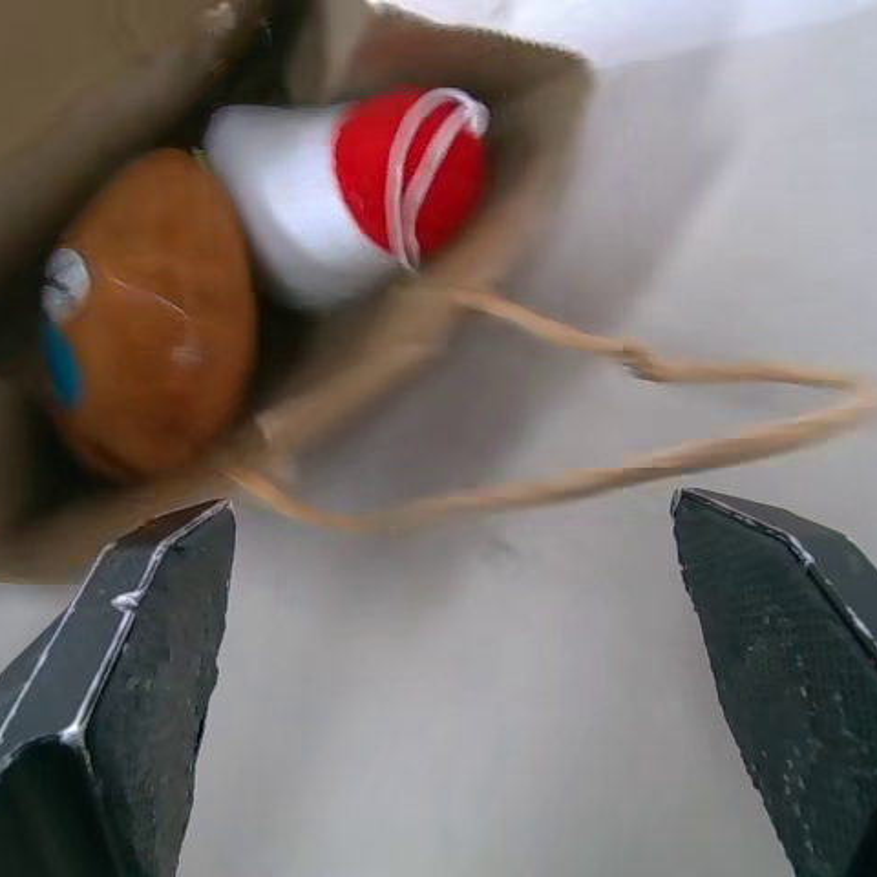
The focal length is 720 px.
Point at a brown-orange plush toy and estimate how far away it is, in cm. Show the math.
Position in the image: (147, 329)
Edge pixels: (43, 331), (254, 297)
Apparent size = sqrt((254 - 43)**2 + (331 - 297)**2) = 214 px
Real size ~ 5.7 cm
Depth = focal length * real size / apparent size = 720 * 5.7 / 214 = 19.2 cm
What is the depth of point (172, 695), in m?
0.072
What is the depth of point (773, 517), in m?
0.081
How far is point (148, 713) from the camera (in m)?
0.067
